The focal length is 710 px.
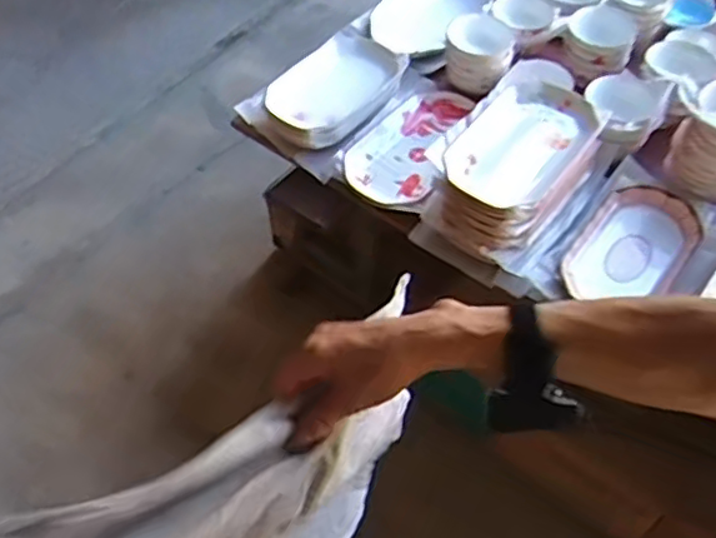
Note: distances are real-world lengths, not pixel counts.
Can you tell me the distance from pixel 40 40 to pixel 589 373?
2266 mm

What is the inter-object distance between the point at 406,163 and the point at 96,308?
98.3 cm

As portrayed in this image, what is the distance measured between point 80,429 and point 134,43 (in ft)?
4.136

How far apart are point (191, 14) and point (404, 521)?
1.724m

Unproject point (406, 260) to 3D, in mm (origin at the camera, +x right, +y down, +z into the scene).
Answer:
(100, -17, 1446)

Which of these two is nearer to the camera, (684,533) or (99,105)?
(684,533)

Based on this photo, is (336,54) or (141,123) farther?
(141,123)

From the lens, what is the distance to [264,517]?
49.1 cm

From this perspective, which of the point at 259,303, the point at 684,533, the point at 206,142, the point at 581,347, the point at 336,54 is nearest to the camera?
the point at 581,347

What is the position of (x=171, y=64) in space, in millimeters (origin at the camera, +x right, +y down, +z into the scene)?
(-582, -638, 2215)

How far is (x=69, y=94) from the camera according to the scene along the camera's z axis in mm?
2101

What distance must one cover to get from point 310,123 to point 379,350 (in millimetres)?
865

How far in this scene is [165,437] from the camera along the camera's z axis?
5.463 feet

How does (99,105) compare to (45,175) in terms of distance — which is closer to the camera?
(45,175)

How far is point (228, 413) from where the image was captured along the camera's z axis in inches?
68.73

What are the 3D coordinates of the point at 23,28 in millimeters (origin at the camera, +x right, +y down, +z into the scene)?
(-1097, -788, 2331)

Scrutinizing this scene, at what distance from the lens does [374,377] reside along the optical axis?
1.756ft

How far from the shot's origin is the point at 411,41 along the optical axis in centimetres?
149.1

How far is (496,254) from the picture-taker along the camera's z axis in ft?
3.765

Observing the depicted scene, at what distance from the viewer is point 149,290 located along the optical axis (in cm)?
189.7

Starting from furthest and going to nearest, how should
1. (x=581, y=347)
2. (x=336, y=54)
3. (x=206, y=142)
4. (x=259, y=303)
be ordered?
(x=206, y=142)
(x=259, y=303)
(x=336, y=54)
(x=581, y=347)

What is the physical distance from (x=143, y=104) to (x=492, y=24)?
116.7 centimetres

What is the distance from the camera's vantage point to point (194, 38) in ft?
7.494
